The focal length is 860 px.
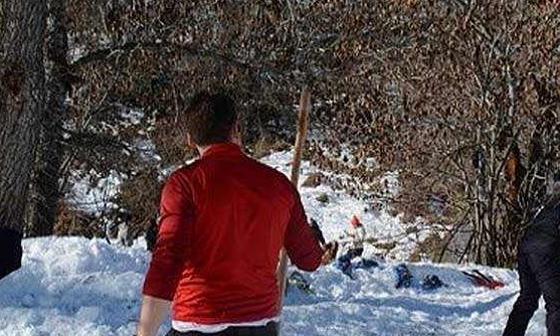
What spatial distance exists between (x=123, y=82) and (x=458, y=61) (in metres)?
5.64

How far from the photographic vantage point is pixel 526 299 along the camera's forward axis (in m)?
7.52

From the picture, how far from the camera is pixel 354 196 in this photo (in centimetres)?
1805

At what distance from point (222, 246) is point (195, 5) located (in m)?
9.00

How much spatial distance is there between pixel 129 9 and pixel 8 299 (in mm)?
6530

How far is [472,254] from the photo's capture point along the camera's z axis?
51.4 feet

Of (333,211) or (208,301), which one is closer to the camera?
(208,301)

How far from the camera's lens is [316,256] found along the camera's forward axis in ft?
12.2

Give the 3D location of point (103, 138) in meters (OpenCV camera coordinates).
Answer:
(-2.39, -0.39, 11.92)

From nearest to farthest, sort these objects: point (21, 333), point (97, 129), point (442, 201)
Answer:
1. point (21, 333)
2. point (97, 129)
3. point (442, 201)

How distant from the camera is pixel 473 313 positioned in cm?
917

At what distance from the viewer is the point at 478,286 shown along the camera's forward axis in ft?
34.8

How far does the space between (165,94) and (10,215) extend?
5.32 m

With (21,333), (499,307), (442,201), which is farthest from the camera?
(442,201)

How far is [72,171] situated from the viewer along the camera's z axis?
14870 millimetres

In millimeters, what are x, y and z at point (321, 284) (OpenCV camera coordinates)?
(472, 1328, 9755)

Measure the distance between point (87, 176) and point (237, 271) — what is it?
11.8 meters

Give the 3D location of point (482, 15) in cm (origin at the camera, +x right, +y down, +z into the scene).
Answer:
(335, -251, 1434)

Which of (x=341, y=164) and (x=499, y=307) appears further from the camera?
(x=341, y=164)

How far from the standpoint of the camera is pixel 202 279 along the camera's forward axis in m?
3.34

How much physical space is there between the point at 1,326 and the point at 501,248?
38.4ft

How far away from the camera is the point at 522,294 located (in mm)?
7529

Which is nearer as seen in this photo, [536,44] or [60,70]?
[60,70]
